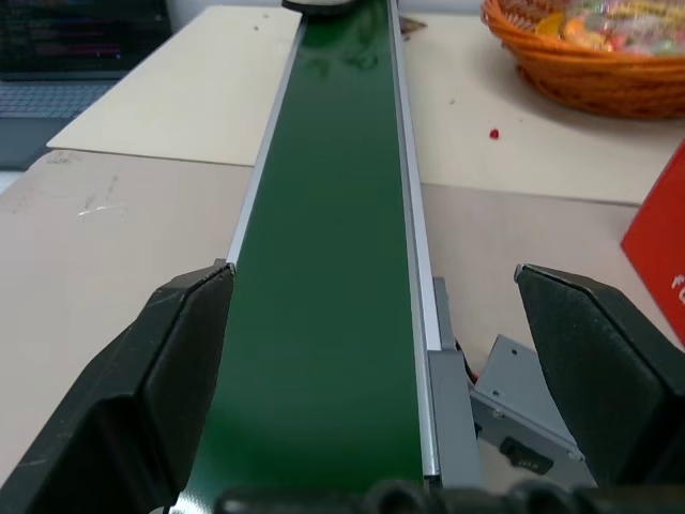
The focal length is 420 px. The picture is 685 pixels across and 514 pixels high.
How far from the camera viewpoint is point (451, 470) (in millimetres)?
124

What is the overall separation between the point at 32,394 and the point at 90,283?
2.98 inches

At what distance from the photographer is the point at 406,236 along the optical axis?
195 mm

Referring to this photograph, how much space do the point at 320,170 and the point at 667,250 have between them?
20.1cm

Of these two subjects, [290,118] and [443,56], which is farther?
[443,56]

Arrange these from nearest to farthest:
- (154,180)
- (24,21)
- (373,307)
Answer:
1. (373,307)
2. (154,180)
3. (24,21)

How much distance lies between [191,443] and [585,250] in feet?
0.909

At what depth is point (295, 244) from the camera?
195mm

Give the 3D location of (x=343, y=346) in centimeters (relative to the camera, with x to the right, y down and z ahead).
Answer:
(0.0, 3.4, 15.7)

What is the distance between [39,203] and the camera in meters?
0.327

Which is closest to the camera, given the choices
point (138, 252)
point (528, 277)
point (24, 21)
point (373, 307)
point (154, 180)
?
point (528, 277)

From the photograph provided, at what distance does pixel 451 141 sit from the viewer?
36.7 cm

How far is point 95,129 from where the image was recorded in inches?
15.80

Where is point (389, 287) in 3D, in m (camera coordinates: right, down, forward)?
(0.019, 0.013, 0.175)

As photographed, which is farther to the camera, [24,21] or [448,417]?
[24,21]

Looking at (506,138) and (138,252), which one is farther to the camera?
(506,138)

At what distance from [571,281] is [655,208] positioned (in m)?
0.217

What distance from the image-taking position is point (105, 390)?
0.059 meters

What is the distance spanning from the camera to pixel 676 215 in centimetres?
22.9

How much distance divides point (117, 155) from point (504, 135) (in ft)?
1.122

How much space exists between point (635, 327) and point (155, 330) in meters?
0.079

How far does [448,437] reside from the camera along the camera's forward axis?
0.131 meters

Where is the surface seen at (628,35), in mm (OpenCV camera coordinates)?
(263, -202, 383)
